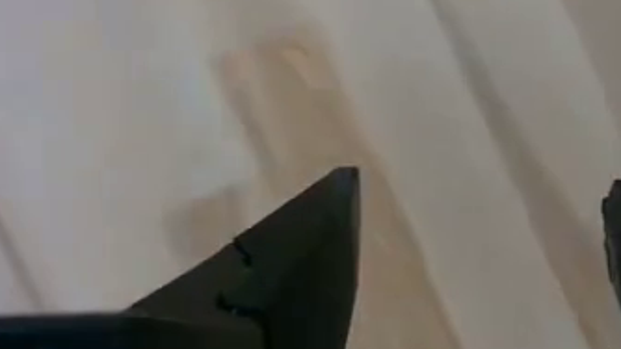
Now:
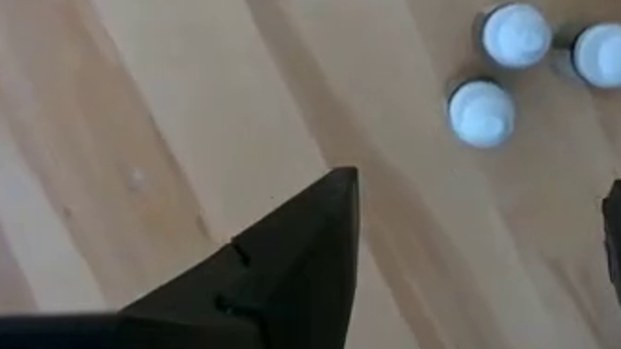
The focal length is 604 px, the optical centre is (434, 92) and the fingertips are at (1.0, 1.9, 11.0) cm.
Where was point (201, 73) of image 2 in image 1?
[436, 157]
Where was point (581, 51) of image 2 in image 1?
out of view
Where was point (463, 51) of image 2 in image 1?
out of view
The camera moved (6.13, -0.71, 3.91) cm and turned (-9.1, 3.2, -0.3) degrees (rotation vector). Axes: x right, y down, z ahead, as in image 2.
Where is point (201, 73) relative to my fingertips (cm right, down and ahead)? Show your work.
Same point in image 1: (436, 157)
Lens distortion: small
Corrected for the turn = (436, 157) rotated by (9.1, -3.2, 0.3) degrees = (402, 61)
Shift in x = 402 - 201 = 201 px
Pixels from centre = 402 - 434 = -32 px
Depth = (focal length × move right - pixels from centre × move ahead) / shift = (604 × 6.13 - (-32) × 3.91) / 201 = (3702.52 - (-125.12)) / 201 = 3827.64 / 201 = 19.0 cm
Right of the camera = (x - centre x) × depth / focal length = (201 - 434) × 19.0 / 604 = -7.3 cm
Down from the camera = (y - centre y) × depth / focal length = (73 - 92) × 19.0 / 604 = -0.6 cm
From the fingertips = (right, down, depth) - fingertips = (-7.3, -0.6, 19.0) - (1.0, 1.9, 11.0) = (-8.3, -2.5, 8.0) cm
Would closing now pinch that exact spot? no
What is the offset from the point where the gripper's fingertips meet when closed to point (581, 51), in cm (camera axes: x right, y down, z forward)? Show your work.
Same point in image 1: out of view, so can't triangulate
Depth ≈ 17.0 cm
Right of the camera = (x - centre x) × depth / focal length = (581 - 434) × 17.0 / 604 = 4.1 cm
Down from the camera = (y - centre y) × depth / focal length = (51 - 92) × 17.0 / 604 = -1.2 cm
From the fingertips = (right, down, depth) - fingertips = (4.1, -1.2, 17.0) - (1.0, 1.9, 11.0) = (3.1, -3.1, 6.0) cm
Would closing now pinch that exact spot? no
